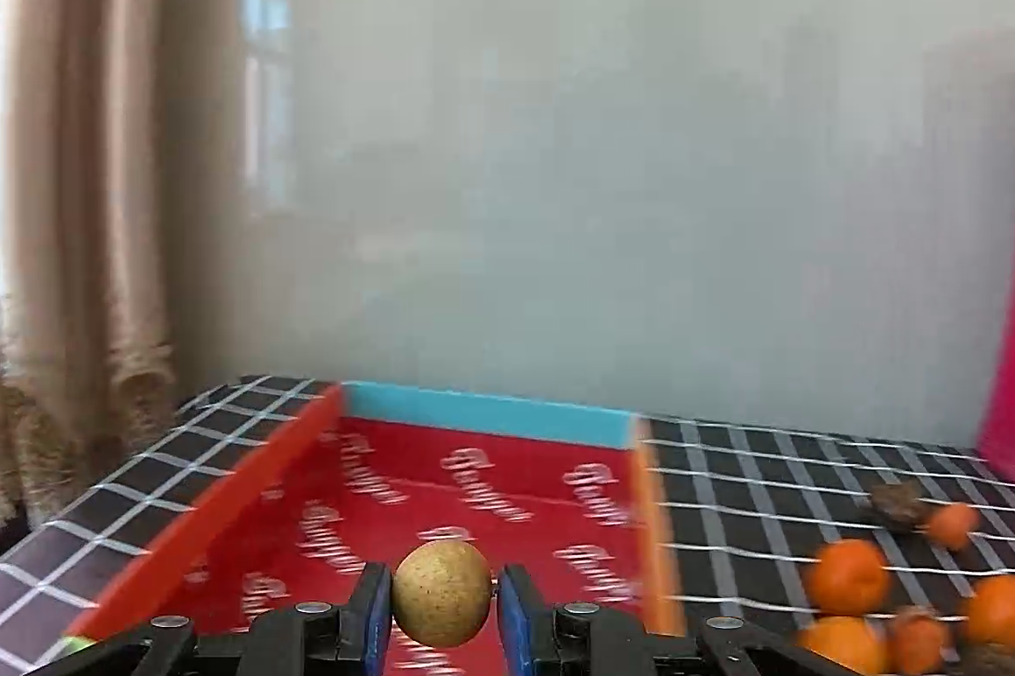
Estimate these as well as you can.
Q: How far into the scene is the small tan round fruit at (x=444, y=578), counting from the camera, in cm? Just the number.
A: 12.6
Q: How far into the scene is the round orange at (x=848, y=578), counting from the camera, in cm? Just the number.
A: 25.2
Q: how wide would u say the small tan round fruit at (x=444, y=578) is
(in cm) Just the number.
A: 2.0
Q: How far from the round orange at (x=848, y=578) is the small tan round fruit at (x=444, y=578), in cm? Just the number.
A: 22.6
